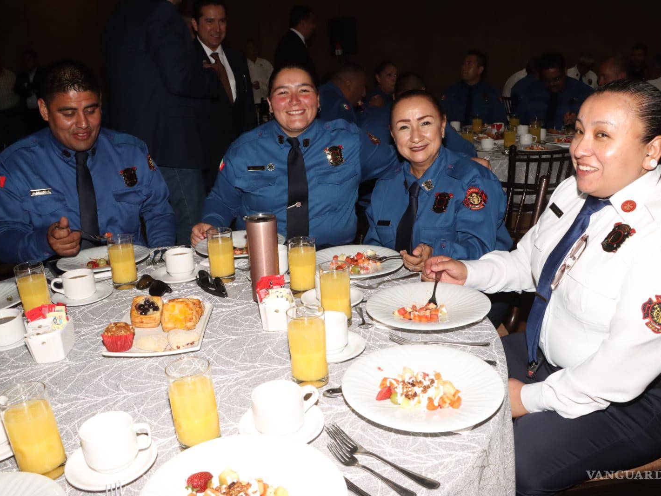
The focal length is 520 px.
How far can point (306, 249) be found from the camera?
1.76 meters

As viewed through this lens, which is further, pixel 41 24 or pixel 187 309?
pixel 41 24

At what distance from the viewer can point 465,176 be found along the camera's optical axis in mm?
2349

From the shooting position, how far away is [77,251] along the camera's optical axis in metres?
2.18

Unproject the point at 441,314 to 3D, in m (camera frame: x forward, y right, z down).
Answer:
(1.58, 0.34, 0.20)

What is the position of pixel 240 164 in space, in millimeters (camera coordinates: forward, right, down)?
(2736, -475, -442)

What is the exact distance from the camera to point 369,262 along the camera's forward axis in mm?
2004

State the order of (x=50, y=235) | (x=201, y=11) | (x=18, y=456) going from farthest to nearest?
(x=201, y=11), (x=50, y=235), (x=18, y=456)

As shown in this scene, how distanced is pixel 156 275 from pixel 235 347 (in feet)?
2.40

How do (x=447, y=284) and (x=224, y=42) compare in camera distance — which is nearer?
(x=447, y=284)

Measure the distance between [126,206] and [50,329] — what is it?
53.9 inches

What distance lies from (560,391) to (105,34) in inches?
140

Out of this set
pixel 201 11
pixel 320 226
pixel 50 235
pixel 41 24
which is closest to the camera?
pixel 50 235

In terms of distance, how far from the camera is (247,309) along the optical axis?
1666 mm

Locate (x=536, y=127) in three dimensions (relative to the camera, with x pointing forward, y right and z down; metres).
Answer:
(5.04, 2.01, -1.17)

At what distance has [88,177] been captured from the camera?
2.55 metres

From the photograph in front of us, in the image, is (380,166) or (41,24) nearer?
(380,166)

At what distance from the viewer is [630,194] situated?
1504 mm

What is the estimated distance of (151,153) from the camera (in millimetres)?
3753

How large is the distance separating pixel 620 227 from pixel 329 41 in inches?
398

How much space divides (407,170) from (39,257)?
1.73 metres

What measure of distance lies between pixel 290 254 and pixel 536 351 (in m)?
0.89

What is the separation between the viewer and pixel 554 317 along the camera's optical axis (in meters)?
1.64
